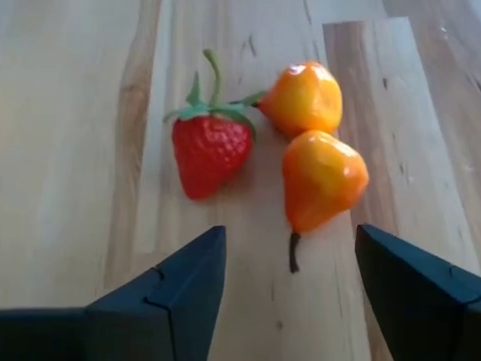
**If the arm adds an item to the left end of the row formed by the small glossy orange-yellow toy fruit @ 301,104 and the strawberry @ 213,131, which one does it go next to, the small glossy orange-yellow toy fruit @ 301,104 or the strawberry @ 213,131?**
The strawberry

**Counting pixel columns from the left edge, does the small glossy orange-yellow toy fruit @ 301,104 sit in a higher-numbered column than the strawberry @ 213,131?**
Yes

